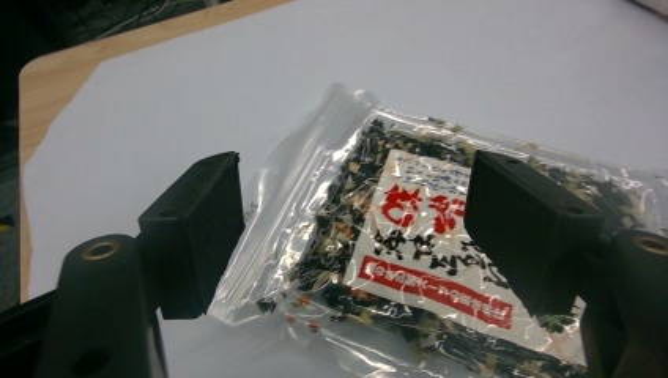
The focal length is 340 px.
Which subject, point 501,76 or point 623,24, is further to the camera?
point 623,24

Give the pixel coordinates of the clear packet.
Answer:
(410,237)

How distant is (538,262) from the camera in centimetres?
8.0

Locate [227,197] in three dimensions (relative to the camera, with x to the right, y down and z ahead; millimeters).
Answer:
(-30, 2, 96)

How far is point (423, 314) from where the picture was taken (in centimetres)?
16.7

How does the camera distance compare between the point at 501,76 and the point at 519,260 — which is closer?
the point at 519,260

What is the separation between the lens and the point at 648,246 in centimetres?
6.9

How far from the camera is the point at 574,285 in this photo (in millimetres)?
77

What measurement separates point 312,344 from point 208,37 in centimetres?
30.4

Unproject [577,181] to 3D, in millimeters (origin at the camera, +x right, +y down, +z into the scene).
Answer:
(154, -5, 215)

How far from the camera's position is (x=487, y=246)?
0.324 feet

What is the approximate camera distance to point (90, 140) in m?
0.262

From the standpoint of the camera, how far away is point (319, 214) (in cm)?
20.5

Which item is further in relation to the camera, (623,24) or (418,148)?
(623,24)

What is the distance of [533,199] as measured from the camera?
81mm

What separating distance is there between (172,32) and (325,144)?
0.245m

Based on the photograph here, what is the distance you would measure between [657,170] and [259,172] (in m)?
0.269

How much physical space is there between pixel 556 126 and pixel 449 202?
0.401 ft
